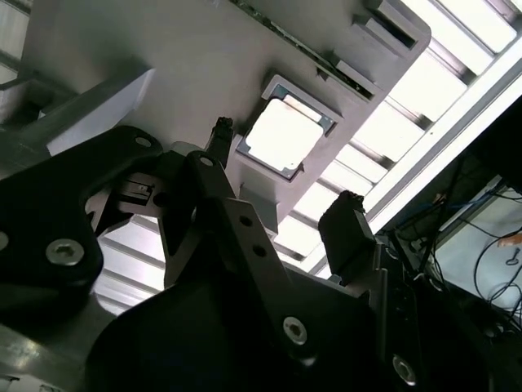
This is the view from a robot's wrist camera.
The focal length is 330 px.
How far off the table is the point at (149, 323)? about 0.188 metres
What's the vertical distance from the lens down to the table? about 0.224 metres
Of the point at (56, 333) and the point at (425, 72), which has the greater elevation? the point at (56, 333)
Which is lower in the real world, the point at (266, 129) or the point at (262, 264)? the point at (266, 129)
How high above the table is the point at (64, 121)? about 0.103 metres
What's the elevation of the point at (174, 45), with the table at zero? about 0.000 metres
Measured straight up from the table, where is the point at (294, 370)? about 0.194 metres
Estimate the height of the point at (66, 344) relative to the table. about 0.192 metres
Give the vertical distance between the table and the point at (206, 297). about 0.178 metres
